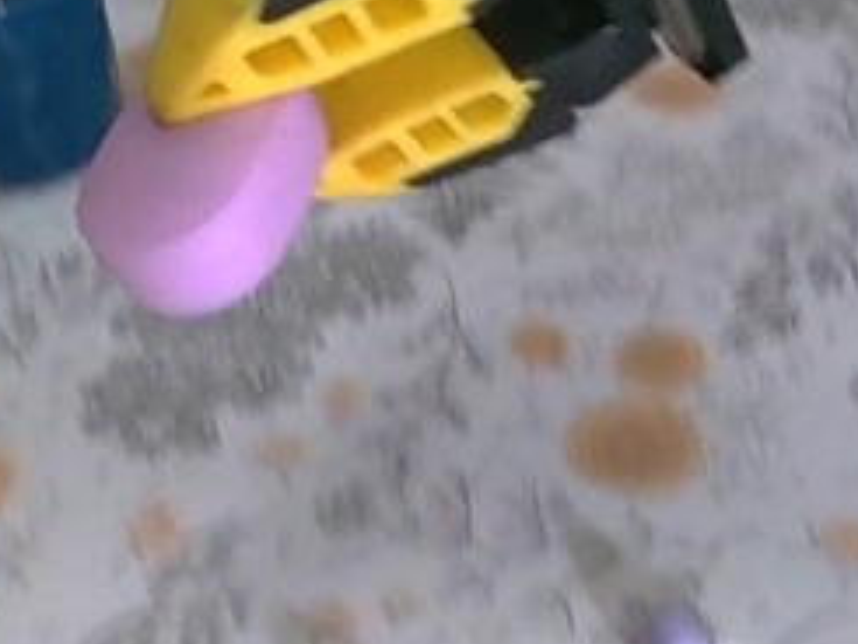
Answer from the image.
1. With the camera turning leftward, would whatever is at the centre of the current view leave the shot later or earlier than the lilac case near (204,208)?
earlier
2. In a left-to-right scan of the image, is the lilac case near (204,208) met after or before the midpoint?
before
